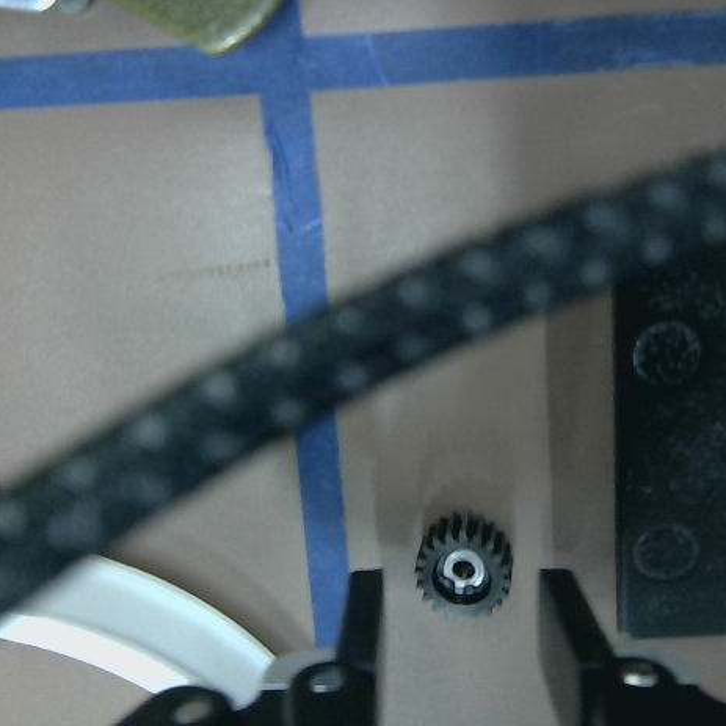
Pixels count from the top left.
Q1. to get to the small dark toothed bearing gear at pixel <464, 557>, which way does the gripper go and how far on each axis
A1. 1 millimeter to the right; 10 millimeters up; 6 millimeters forward

